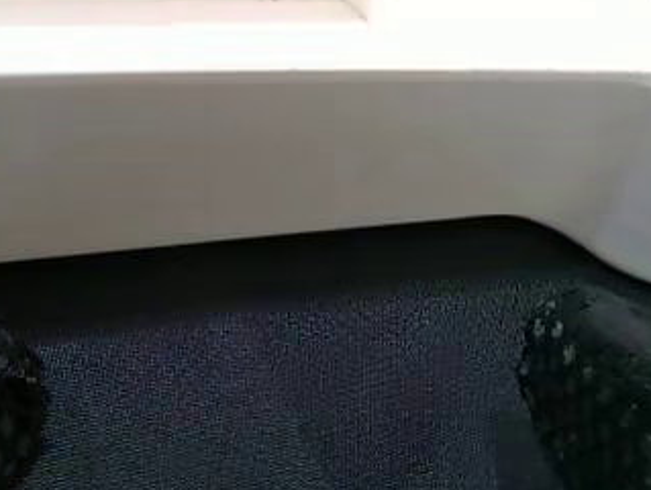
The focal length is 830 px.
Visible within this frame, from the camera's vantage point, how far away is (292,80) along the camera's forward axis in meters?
0.10

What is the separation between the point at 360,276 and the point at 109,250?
4.0 cm

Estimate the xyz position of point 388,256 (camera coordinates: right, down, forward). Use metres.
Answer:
(0.009, 0.002, 0.131)

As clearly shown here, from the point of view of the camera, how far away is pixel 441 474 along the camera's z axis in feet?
0.40

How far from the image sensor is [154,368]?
118mm

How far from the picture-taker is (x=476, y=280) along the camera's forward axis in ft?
0.51

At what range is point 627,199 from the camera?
0.513 feet

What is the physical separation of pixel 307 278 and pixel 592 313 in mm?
46

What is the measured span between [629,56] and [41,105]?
0.09 metres

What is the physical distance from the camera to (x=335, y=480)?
0.12 meters

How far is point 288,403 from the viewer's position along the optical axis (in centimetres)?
12.2

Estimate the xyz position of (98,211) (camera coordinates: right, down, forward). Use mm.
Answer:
(-29, -4, 104)

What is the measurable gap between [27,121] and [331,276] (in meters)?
0.05

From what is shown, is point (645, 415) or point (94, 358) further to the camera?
point (94, 358)

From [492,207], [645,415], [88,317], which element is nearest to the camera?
[645,415]

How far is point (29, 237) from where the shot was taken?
101 millimetres

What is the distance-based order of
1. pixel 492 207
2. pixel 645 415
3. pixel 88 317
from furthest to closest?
pixel 492 207, pixel 88 317, pixel 645 415

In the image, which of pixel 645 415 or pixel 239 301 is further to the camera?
pixel 239 301

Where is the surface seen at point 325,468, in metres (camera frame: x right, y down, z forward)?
(0.000, 0.032, 0.117)

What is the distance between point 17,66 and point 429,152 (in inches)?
2.28

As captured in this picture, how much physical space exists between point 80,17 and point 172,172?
0.313 feet

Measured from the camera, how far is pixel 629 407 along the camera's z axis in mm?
80
